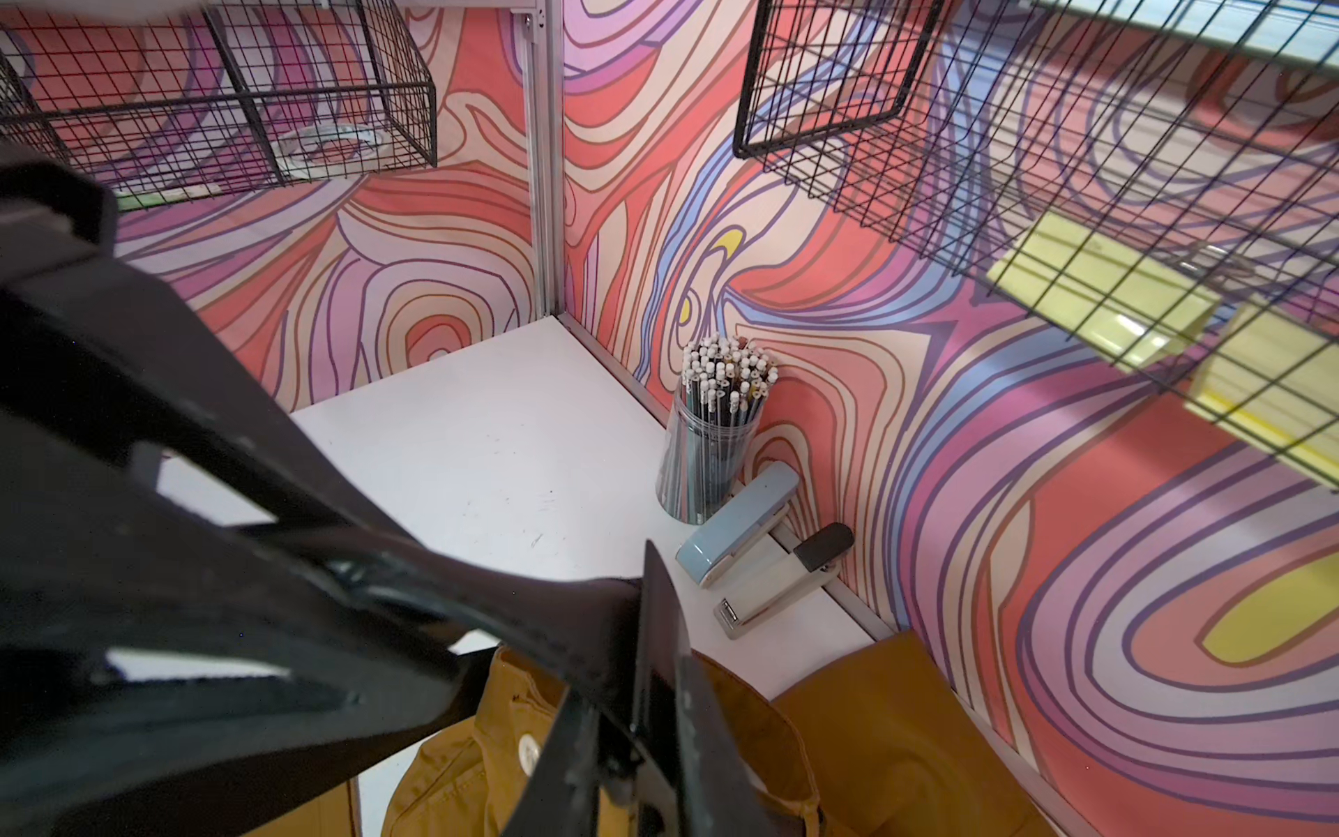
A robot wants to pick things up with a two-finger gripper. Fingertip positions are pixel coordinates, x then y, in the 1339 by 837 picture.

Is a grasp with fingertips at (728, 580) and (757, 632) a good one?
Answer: No

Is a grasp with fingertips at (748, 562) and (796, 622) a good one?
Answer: Yes

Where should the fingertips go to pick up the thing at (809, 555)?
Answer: [[771, 560], [801, 604]]

